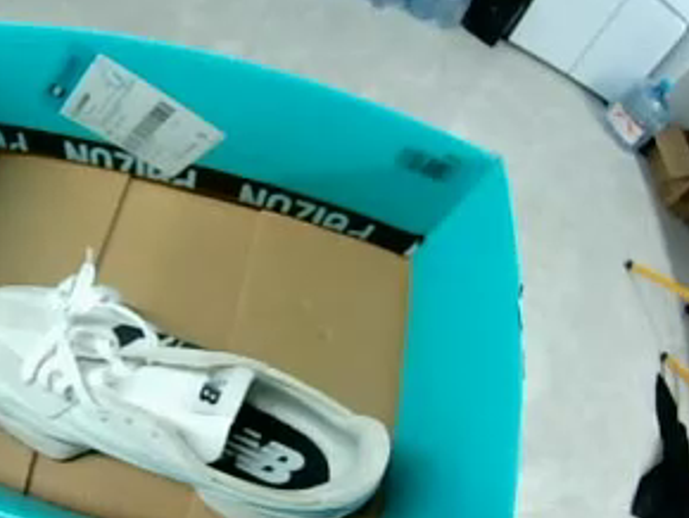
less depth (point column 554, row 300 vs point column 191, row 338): Point column 191, row 338
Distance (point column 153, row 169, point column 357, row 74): 63.6in
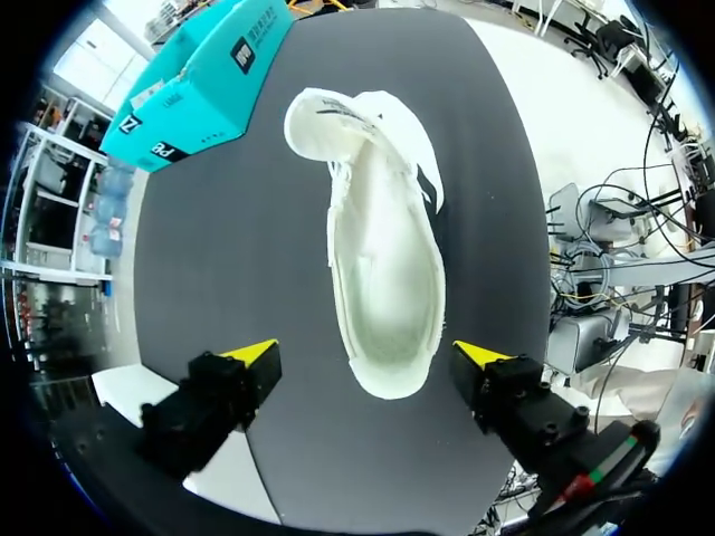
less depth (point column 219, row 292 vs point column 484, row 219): Point column 484, row 219
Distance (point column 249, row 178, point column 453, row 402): 15.0in
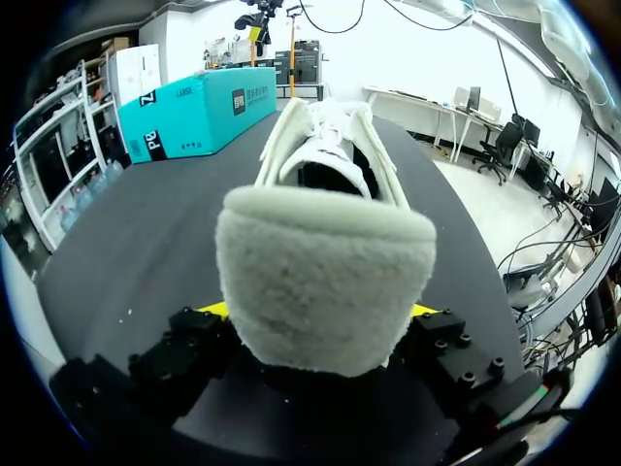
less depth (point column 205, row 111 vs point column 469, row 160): Point column 205, row 111
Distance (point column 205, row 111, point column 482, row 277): 17.4in
